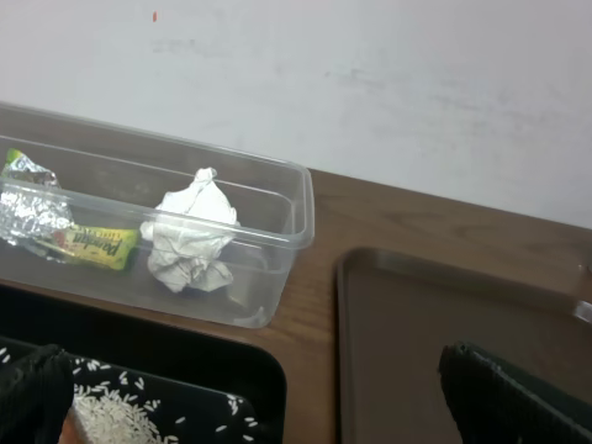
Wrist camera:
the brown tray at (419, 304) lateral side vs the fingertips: right
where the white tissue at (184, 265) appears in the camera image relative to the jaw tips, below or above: above
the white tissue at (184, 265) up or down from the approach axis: down
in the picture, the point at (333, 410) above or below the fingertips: below
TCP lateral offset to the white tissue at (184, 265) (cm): 4.9 left
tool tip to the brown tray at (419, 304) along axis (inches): 9.5
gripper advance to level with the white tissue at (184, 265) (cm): 17.3
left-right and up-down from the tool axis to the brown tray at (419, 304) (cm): 16.1 right, 16.9 down
